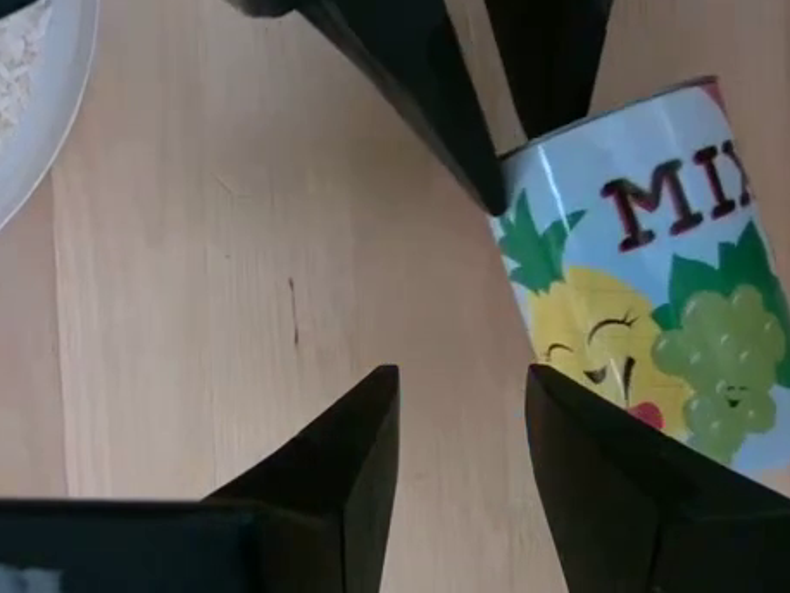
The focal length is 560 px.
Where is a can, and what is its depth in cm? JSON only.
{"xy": [632, 237], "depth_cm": 12.0}
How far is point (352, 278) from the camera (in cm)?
17.8
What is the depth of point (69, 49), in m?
0.162
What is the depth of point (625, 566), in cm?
6.7
